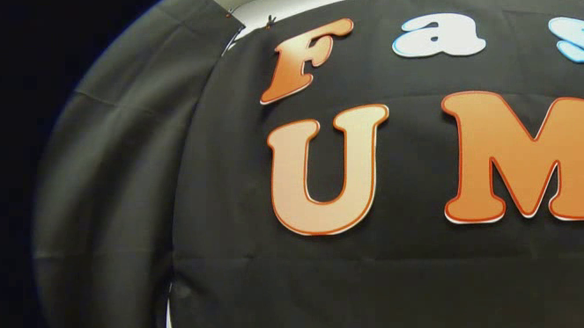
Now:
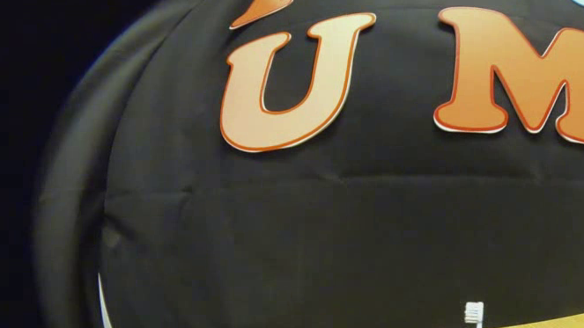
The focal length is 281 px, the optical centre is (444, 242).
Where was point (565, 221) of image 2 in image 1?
[562, 292]
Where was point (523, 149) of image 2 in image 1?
[521, 232]
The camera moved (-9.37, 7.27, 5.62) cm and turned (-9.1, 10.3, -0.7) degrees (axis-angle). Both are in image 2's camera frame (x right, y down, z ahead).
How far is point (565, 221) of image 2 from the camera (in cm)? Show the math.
Match in image 1: (562, 292)
Lens distortion: too large to triangulate
Estimated depth ~ 49.3 cm
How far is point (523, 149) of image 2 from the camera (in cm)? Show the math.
Match in image 1: (521, 232)
Lens distortion: too large to triangulate
Estimated depth ~ 44.4 cm
